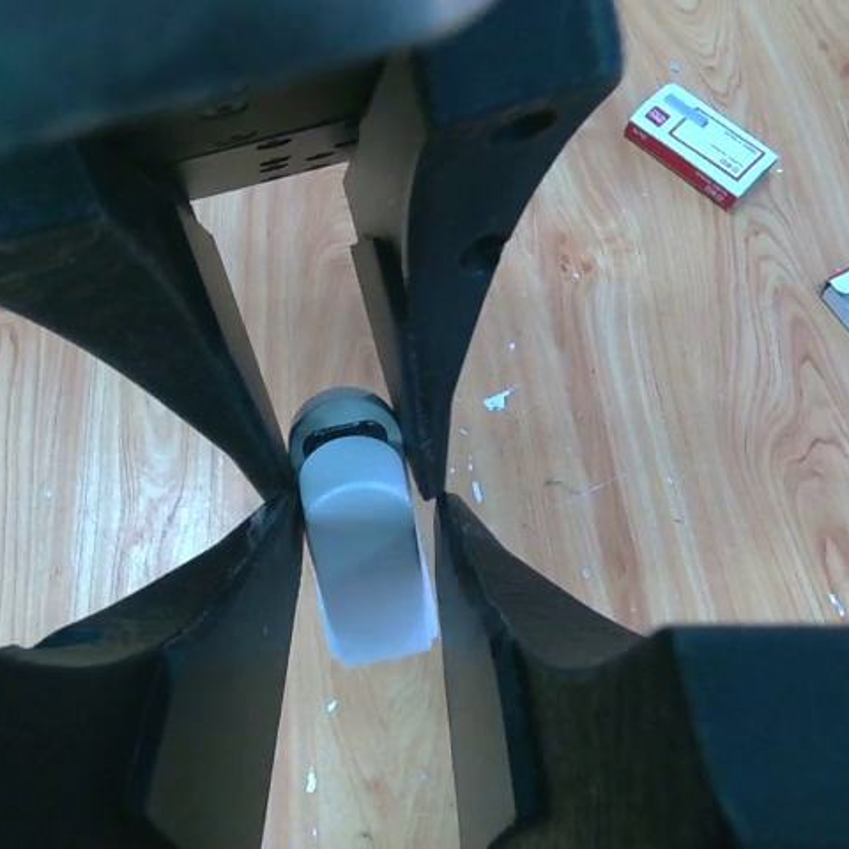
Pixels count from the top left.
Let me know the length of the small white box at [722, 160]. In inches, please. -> Approx. 2.7 inches.
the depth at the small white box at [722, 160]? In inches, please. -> Approx. 13.4 inches.
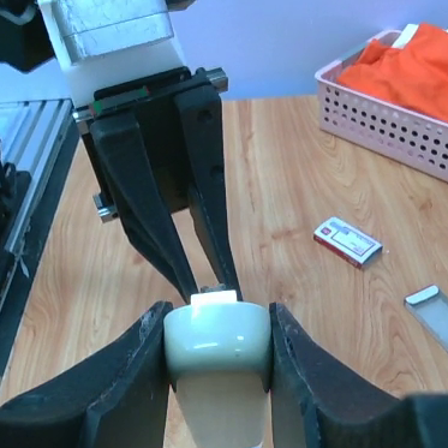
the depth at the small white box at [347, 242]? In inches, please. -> Approx. 20.4 inches.
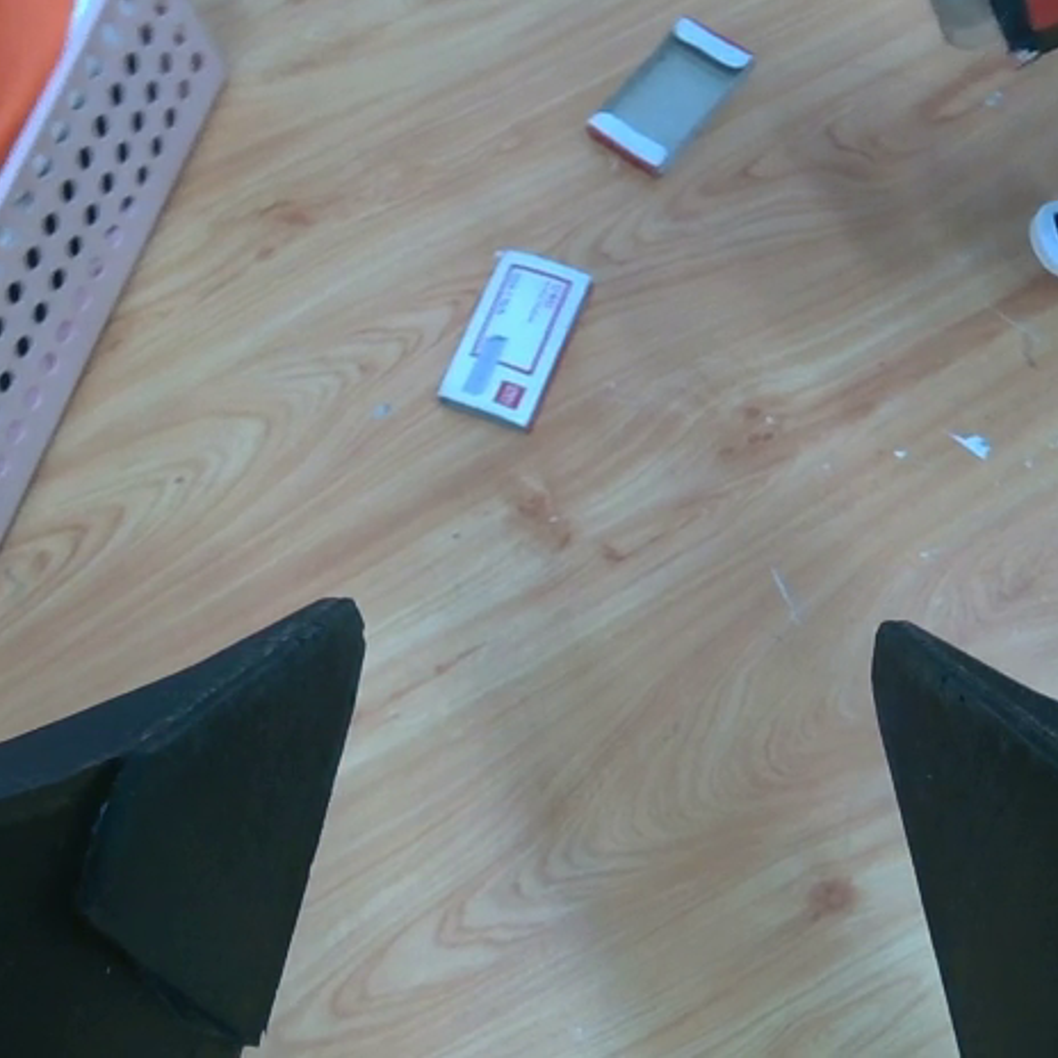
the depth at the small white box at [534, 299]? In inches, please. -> Approx. 13.9 inches.
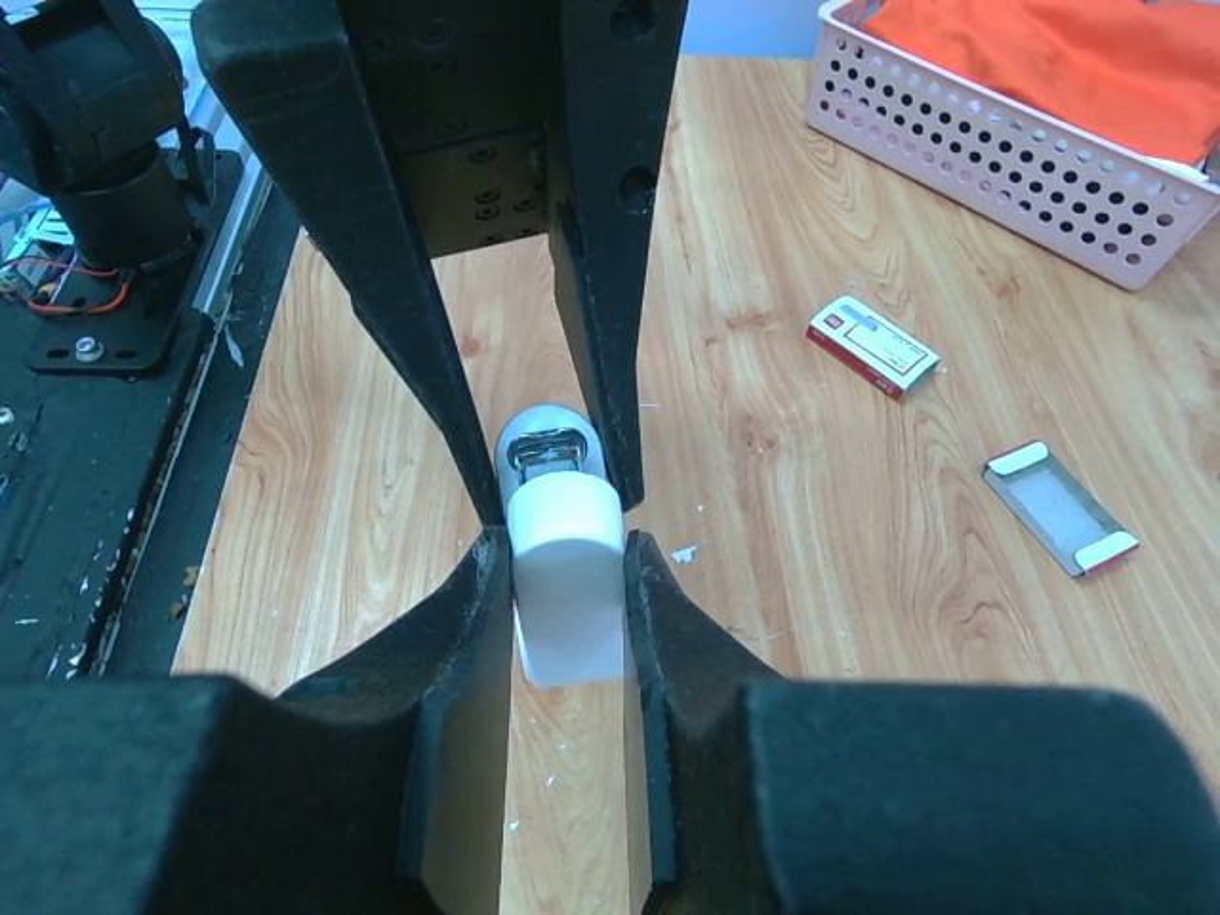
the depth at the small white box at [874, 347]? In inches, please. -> Approx. 16.9 inches.
